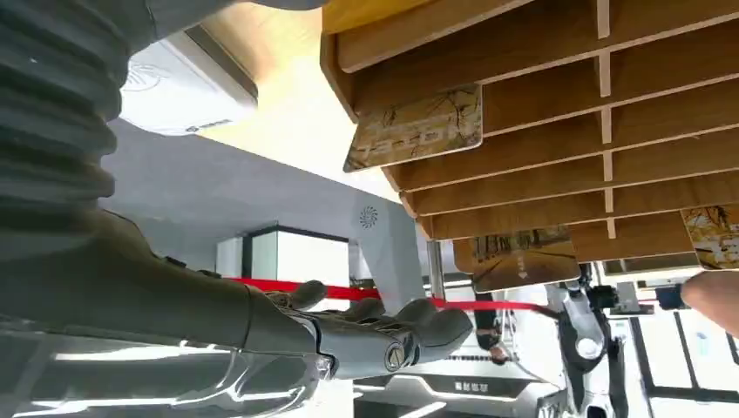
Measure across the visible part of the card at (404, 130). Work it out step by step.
Physical size ≈ 5.4 cm
Endpoints: (352, 142), (481, 114)
Size in pixels = √((481 − 352)² + (142 − 114)²) = 132 px
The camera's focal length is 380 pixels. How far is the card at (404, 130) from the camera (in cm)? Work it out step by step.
Depth = focal length × physical size ÷ size in pixels = 380 × 5.4 ÷ 132 = 15.5 cm
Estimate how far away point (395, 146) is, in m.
0.148
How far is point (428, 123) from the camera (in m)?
0.150
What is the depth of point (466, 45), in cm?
16.0
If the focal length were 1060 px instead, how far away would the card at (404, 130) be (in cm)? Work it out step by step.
Depth = focal length × physical size ÷ size in pixels = 1060 × 5.4 ÷ 132 = 43.4 cm
